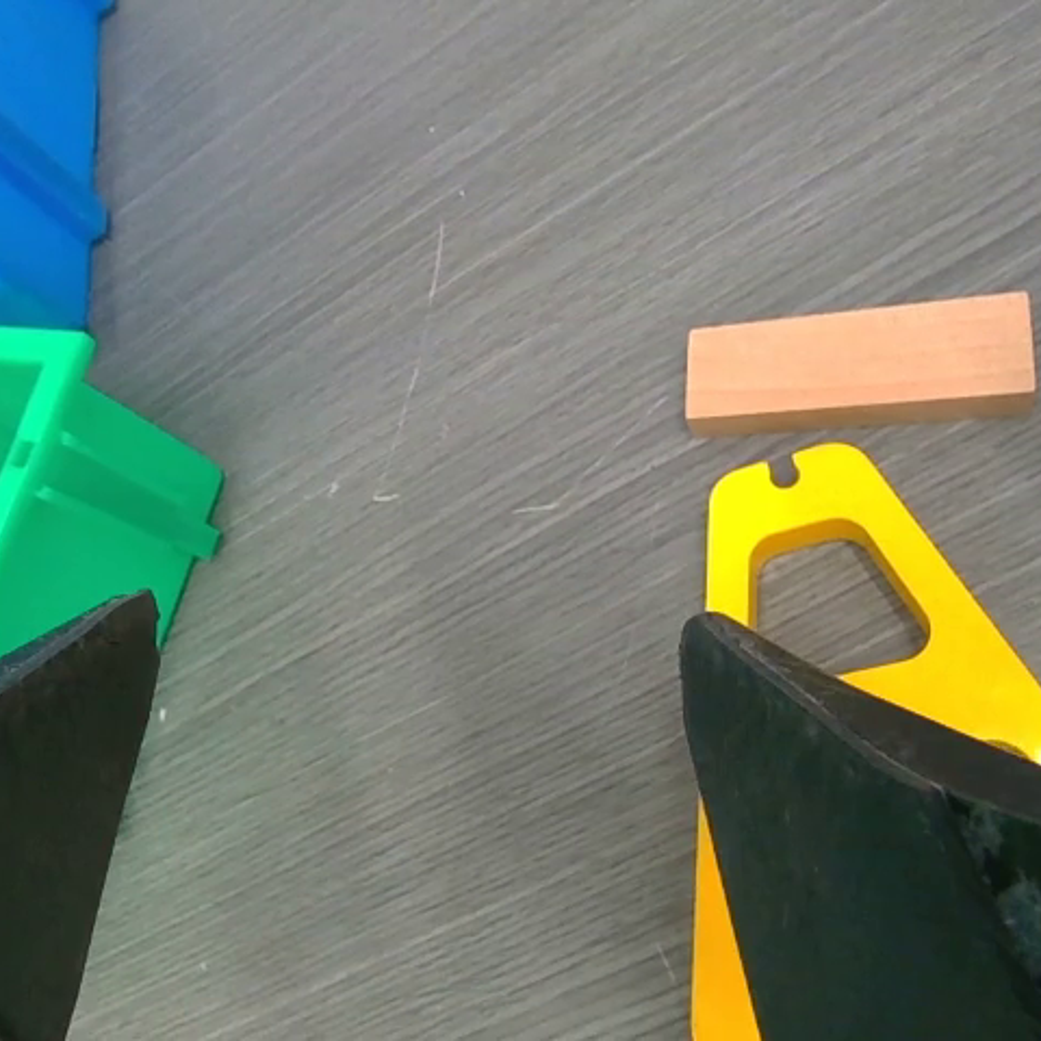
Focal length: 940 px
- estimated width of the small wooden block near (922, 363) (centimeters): 2.8
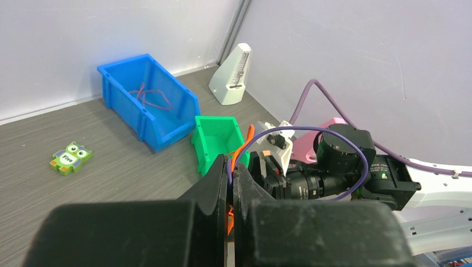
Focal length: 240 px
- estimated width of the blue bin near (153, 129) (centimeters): 17.3
